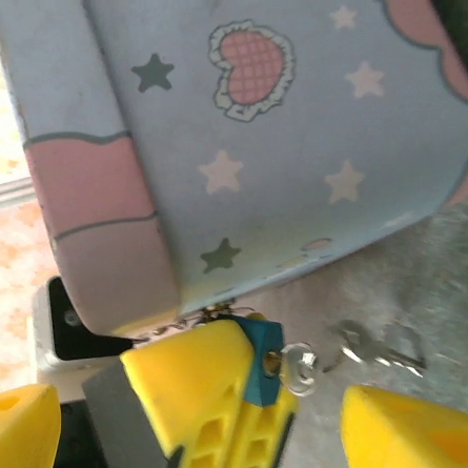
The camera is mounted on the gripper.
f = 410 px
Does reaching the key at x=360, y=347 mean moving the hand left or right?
right
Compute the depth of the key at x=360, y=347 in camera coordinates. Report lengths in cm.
15.3
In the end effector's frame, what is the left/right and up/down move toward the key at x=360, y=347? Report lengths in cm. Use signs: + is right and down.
[5.9, 2.7]
